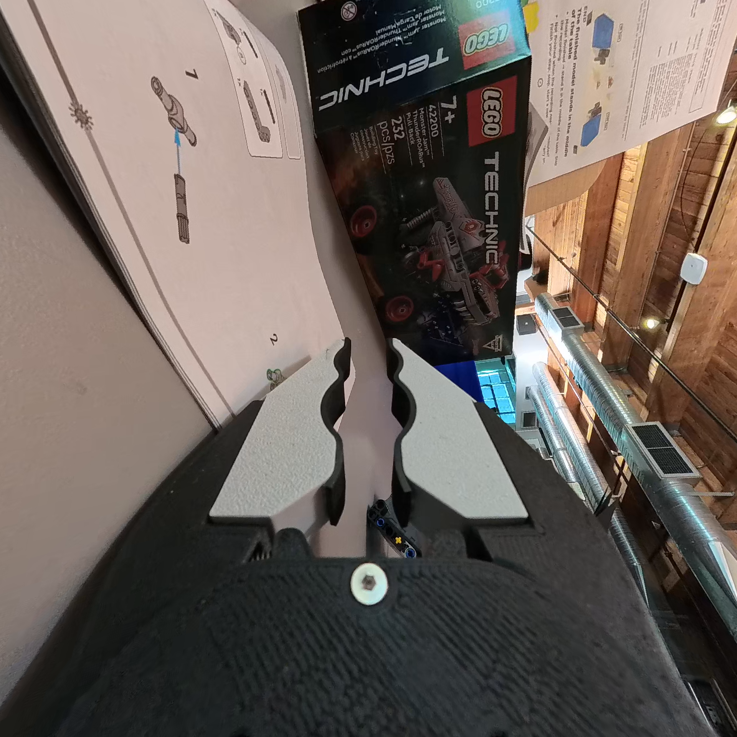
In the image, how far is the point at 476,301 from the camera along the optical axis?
0.31 metres

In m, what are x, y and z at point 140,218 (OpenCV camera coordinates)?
(-0.053, -0.035, 0.072)

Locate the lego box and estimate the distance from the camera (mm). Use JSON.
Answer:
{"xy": [430, 191], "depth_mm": 236}

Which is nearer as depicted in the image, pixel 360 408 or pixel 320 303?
pixel 320 303

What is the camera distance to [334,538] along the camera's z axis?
0.517ft

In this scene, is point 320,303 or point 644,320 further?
point 644,320

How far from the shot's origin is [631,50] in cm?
32.9

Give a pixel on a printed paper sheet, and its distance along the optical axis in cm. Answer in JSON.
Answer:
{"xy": [622, 71], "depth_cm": 33.6}

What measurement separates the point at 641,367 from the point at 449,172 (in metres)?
5.44

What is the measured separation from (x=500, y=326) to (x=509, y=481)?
0.29m

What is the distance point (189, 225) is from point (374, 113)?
18.2cm

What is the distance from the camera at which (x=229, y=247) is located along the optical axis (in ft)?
0.34

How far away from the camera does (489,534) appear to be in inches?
2.38

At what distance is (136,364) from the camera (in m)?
0.07

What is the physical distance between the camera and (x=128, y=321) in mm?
71

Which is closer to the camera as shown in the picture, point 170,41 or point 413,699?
point 413,699

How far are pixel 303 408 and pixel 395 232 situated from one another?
218 mm

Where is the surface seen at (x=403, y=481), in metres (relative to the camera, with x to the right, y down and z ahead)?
(0.008, 0.026, 0.071)

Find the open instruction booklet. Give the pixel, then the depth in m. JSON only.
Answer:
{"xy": [167, 167], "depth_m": 0.079}

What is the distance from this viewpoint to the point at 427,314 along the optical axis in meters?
0.33
